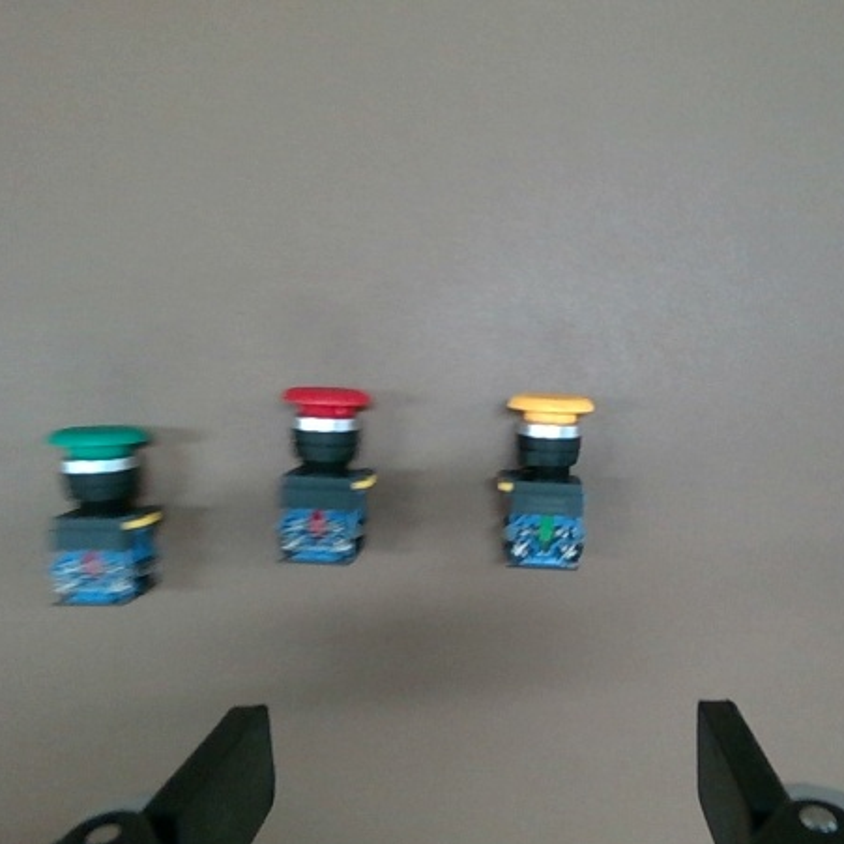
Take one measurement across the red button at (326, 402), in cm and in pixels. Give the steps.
Real size ≈ 3.5 cm
Edge pixels: (285, 400), (367, 404)
Size in the image = sqrt((367 - 285)^2 + (404 - 400)^2) = 82 px
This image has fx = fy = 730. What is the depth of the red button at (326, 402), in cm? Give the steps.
Distance = focal length * real size / size in the image = 730 * 3.5 / 82 = 31.2 cm
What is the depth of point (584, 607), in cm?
36.2
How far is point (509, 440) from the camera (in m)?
0.35
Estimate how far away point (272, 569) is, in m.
0.35
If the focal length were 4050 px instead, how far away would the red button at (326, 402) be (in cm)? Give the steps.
Distance = focal length * real size / size in the image = 4050 * 3.5 / 82 = 172.9 cm
